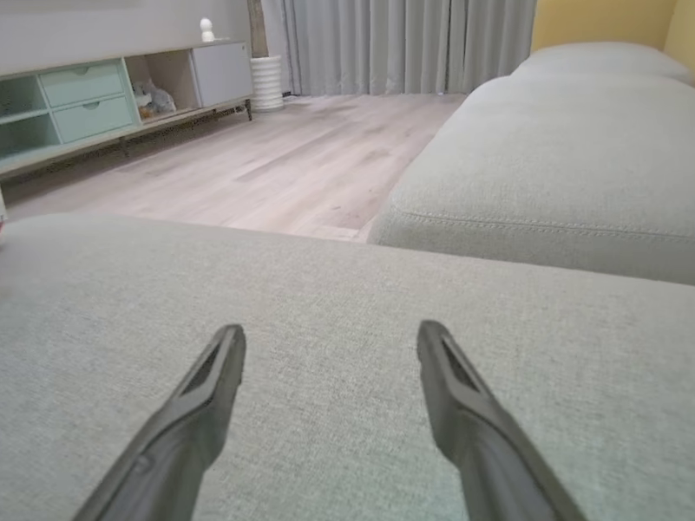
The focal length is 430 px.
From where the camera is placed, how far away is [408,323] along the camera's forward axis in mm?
231

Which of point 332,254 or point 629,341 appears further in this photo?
point 332,254

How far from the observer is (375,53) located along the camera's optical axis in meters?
3.528

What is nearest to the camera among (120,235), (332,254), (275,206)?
(332,254)

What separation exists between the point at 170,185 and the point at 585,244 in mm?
1730

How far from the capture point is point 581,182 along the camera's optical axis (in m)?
0.493

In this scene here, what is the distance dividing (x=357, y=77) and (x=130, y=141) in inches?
74.26

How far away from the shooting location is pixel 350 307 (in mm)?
249

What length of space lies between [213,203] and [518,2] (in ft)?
8.676

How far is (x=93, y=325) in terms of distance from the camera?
0.813ft

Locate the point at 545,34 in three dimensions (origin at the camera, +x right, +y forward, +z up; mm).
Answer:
(1036, 2395, 1186)

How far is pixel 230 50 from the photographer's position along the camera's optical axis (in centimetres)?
270.2

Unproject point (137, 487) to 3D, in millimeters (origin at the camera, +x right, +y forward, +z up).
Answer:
(-32, 60, -35)

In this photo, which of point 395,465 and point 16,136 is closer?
point 395,465

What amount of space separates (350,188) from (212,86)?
4.919ft

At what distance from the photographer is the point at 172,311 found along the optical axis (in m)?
0.255

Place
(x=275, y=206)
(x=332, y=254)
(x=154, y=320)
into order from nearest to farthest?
(x=154, y=320) < (x=332, y=254) < (x=275, y=206)

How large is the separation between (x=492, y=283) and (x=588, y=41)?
2561 millimetres

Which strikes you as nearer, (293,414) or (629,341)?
(293,414)

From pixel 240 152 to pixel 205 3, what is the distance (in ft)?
4.584

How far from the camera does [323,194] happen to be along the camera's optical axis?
1593 mm

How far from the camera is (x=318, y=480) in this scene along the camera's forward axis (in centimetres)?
14.6

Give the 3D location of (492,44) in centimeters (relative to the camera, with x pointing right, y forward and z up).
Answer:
(101.3, 319.4, 151.2)
